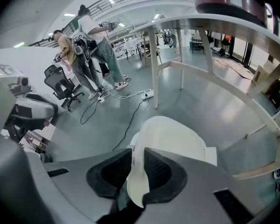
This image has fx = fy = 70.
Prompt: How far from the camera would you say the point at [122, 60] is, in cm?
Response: 321 centimetres

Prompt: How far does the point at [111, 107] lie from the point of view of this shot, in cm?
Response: 110 centimetres

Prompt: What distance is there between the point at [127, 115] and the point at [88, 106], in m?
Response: 0.99 metres

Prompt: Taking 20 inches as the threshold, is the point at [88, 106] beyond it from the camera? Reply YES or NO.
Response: YES

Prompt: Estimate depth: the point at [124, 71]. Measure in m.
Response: 1.98 metres

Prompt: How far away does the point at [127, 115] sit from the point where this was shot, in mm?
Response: 898 millimetres

